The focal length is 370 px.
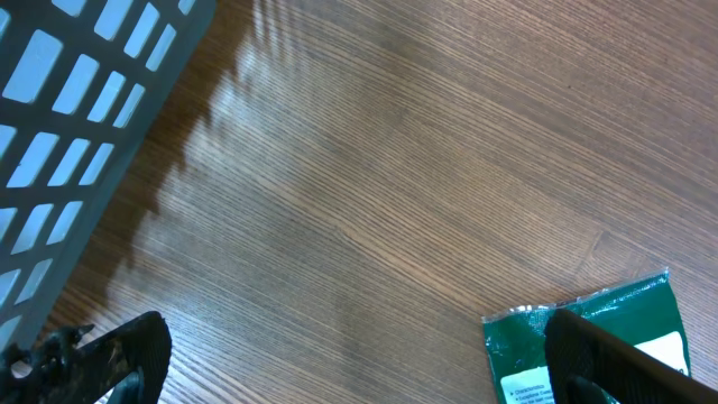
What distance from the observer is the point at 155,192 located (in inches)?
9.88

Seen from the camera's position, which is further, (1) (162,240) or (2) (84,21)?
(1) (162,240)

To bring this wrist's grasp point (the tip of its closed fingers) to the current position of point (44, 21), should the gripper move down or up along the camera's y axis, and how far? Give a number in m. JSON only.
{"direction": "up", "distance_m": 0.097}

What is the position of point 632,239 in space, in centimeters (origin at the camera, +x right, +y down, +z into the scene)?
(19.3, 2.6, 25.6)

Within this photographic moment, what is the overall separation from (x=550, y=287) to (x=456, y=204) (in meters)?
0.089

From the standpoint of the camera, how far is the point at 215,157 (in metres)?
0.252

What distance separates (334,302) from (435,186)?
0.107 m

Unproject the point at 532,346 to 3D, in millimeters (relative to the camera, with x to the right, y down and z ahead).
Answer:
(120, 100, 253)

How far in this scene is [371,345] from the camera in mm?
253

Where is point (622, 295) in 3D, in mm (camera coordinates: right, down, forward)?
(184, 65, 254)

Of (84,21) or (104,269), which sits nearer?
(84,21)

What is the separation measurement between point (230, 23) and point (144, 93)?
83 millimetres

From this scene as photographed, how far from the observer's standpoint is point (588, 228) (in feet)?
0.839

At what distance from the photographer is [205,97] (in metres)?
0.252

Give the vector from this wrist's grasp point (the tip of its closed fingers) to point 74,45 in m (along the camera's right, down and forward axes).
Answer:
(-0.112, -0.096, 0.047)

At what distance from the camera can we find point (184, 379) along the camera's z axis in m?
0.251

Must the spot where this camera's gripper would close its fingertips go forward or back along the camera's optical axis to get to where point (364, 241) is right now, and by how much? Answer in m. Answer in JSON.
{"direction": "forward", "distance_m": 0.158}

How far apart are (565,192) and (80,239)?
0.330 m

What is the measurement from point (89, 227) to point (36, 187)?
9.0 centimetres

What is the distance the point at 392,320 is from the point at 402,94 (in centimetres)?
15.7

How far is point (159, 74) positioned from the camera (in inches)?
8.59

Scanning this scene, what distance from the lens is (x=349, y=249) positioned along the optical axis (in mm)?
253

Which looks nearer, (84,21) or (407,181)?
(84,21)

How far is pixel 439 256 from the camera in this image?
0.254 m

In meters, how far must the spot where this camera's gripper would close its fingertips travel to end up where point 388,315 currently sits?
0.166
